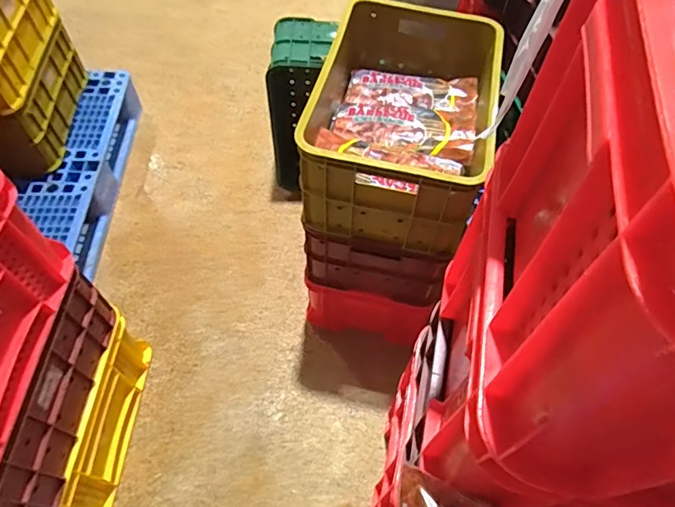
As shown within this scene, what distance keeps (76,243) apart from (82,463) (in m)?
0.701

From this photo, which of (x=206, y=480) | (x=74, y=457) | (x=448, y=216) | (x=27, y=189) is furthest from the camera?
(x=27, y=189)

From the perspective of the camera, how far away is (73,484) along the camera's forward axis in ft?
3.381

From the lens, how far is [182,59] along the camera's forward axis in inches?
83.01

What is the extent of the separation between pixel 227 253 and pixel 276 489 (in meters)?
0.728

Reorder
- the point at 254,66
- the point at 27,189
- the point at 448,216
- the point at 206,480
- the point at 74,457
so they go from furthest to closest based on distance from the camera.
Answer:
the point at 254,66
the point at 27,189
the point at 206,480
the point at 74,457
the point at 448,216

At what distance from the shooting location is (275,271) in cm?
156.6

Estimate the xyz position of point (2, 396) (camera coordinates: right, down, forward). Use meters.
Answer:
(-0.550, 0.235, 0.826)

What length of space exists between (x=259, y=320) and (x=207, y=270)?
0.808ft

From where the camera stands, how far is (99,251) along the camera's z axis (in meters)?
1.611

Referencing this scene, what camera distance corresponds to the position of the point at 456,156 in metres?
0.984

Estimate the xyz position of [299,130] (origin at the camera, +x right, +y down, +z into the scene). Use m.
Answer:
(-0.067, -0.222, 0.879)

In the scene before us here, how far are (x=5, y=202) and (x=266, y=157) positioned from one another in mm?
1099

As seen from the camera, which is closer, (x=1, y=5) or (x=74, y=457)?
(x=74, y=457)

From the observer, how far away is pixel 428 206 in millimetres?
887

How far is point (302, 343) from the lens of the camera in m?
1.441

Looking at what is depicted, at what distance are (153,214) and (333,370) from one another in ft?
2.728

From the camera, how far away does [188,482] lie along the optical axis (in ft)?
4.097

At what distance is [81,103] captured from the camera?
176.1cm

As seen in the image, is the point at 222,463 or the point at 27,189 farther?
the point at 27,189

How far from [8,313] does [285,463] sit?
742 millimetres

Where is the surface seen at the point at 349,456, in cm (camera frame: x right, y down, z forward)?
(3.2, 53.4, 127.0)

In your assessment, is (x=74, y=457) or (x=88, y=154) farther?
(x=88, y=154)
